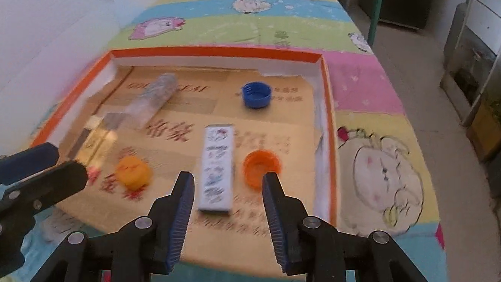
The Hello Kitty box is roughly 2.6 centimetres across.
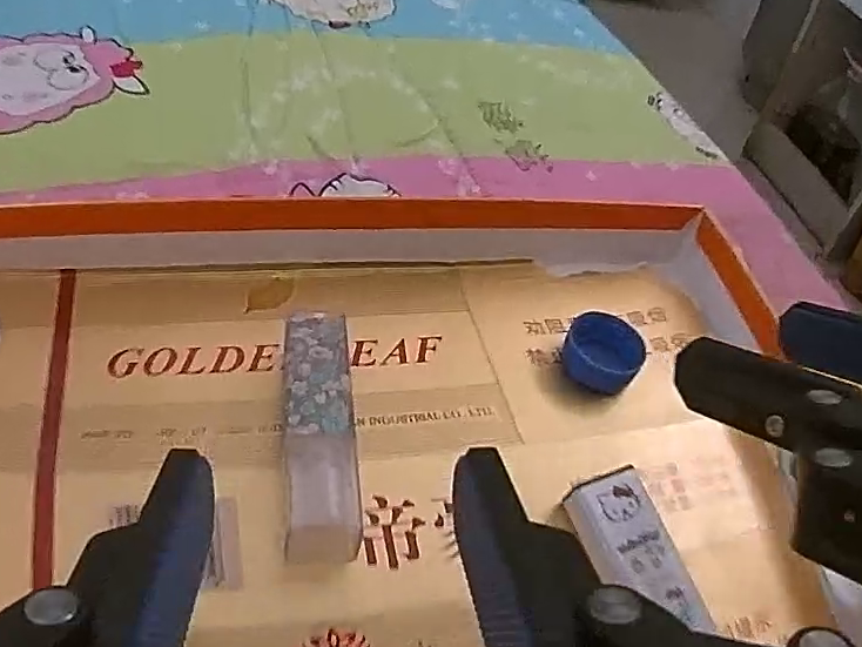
The tall floral-patterned box located at [320, 433] is roughly 2.0 centimetres across.
